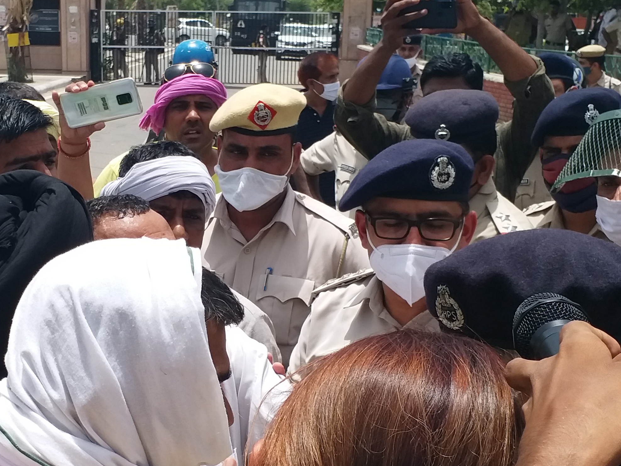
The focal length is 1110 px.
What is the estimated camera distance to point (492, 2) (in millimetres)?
28148

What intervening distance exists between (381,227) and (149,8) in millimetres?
56397

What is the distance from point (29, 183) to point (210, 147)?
3.19m

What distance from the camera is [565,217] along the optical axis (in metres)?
4.12

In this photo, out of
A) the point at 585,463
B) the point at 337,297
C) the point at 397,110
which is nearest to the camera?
the point at 585,463

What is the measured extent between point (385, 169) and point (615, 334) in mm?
1329

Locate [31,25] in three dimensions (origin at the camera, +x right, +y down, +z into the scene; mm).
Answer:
(-8403, -6271, 32960)

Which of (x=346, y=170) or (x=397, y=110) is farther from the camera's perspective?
(x=397, y=110)

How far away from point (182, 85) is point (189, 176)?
1466 mm

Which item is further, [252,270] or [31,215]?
[252,270]

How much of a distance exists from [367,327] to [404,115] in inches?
114

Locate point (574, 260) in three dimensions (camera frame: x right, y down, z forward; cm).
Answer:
(48, 5, 210)

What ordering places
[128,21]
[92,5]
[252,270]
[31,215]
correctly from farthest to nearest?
[128,21]
[92,5]
[252,270]
[31,215]

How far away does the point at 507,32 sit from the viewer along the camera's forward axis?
1030 inches

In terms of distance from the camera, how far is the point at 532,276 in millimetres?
2092

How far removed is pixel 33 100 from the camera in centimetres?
410

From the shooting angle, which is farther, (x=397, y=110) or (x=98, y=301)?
(x=397, y=110)

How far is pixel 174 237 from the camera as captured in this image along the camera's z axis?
3232 millimetres

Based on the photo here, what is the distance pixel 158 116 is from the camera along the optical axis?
5301mm

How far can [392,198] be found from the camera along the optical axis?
3372 mm

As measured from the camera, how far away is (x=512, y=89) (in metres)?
4.98

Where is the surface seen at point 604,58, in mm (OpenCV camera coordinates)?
(4117, -2457, 16402)

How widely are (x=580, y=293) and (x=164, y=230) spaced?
1310mm
